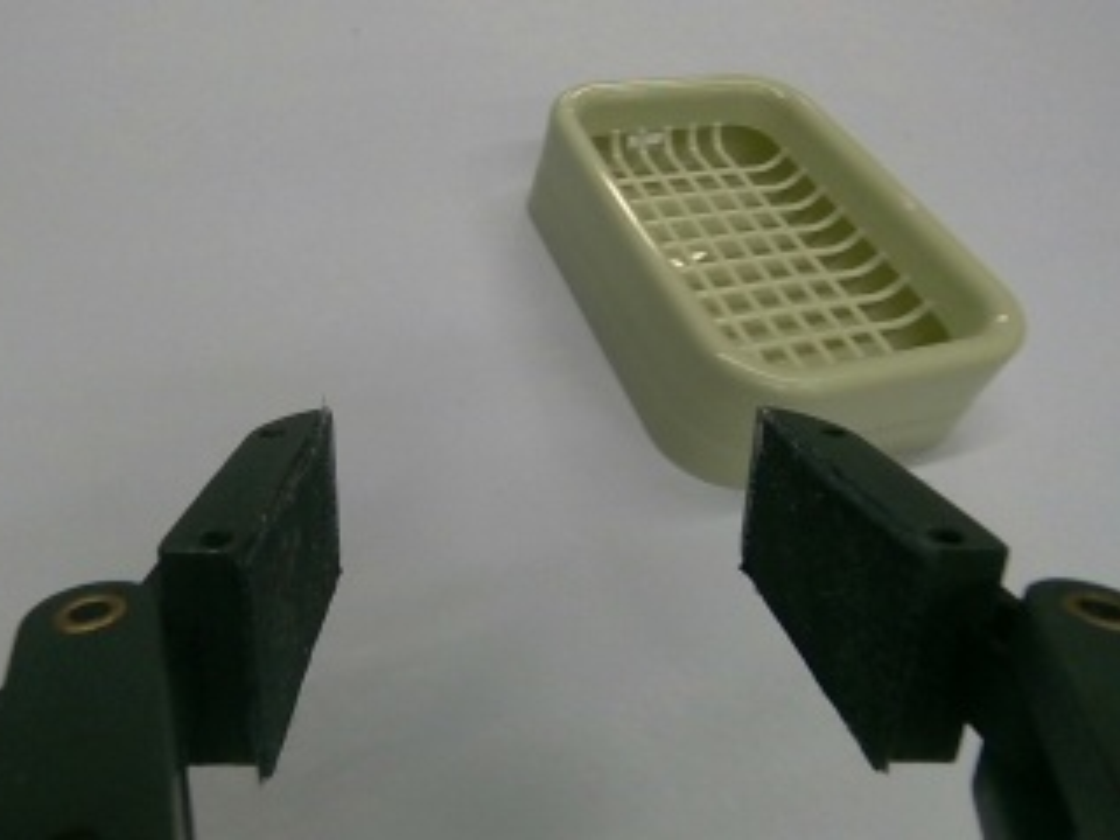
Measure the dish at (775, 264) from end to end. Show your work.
Real size ≈ 13.1 cm
Endpoints: (555, 102), (919, 450)
Size in pixels = √((919 - 555)² + (450 - 102)²) = 504 px
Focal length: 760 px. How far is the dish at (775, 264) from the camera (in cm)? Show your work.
Depth = focal length · real size / size in pixels = 760 · 13.1 / 504 = 19.8 cm
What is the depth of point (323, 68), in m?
0.274
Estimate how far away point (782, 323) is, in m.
0.190
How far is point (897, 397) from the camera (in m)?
0.168
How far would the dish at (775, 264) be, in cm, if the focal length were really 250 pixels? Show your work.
Depth = focal length · real size / size in pixels = 250 · 13.1 / 504 = 6.5 cm
